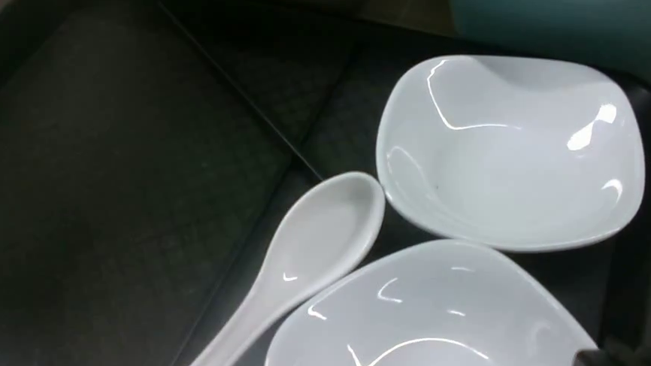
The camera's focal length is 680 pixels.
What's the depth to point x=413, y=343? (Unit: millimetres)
303 mm
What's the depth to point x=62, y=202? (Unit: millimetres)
376 mm
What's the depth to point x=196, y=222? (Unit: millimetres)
360 mm
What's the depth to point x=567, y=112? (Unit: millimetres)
364 mm
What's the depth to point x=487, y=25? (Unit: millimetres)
402 mm
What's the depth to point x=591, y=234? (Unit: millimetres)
302 mm
